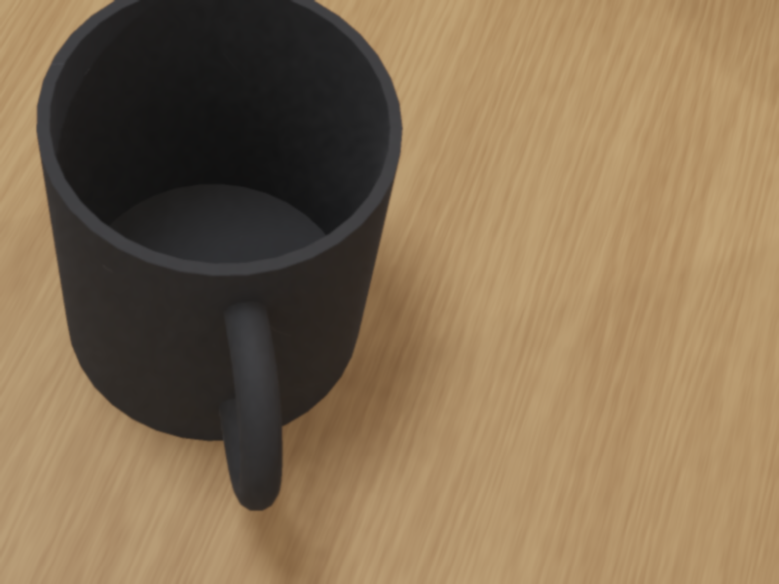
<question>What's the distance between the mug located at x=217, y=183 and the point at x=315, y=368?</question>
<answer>~8.0 cm</answer>
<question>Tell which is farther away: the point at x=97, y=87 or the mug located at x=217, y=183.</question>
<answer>the mug located at x=217, y=183</answer>
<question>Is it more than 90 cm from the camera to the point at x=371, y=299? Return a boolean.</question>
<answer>false</answer>
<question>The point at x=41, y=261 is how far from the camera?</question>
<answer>~40.9 cm</answer>
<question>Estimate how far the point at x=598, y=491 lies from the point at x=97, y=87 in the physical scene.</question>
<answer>~17.4 cm</answer>
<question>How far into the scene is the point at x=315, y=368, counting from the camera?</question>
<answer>~37.3 cm</answer>
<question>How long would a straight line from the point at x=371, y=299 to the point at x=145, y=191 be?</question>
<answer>~7.3 cm</answer>
